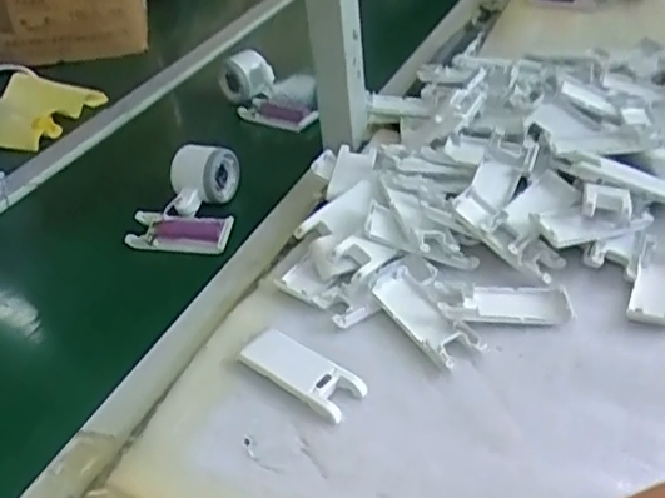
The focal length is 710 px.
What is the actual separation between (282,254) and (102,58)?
638mm

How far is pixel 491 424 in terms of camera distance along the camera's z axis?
0.493 metres

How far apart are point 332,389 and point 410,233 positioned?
0.546 ft

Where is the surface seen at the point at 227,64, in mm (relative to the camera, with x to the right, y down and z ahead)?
(-137, -241, 927)

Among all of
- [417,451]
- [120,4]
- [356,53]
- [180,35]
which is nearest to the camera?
[417,451]

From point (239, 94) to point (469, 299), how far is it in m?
0.486

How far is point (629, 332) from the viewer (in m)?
0.545

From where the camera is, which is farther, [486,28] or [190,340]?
[486,28]

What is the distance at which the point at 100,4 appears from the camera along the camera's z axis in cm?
106.1

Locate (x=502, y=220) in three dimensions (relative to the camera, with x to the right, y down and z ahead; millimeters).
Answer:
(146, -24, 615)

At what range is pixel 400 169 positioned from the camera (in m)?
0.654

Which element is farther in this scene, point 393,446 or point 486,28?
point 486,28

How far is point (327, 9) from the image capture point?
0.697 meters

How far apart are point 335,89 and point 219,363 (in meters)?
0.332

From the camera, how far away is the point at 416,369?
536 mm

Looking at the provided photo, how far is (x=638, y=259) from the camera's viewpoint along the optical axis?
0.602 metres

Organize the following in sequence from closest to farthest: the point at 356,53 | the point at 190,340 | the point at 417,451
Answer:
the point at 417,451, the point at 190,340, the point at 356,53

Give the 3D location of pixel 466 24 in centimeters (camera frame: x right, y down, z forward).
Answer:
(20.2, -33.9, 107.7)

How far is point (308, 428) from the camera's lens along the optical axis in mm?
503

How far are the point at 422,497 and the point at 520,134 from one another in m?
0.366

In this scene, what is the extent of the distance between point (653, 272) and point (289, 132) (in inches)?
17.74

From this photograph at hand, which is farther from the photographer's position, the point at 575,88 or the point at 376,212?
the point at 575,88

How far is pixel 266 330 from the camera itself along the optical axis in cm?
55.8
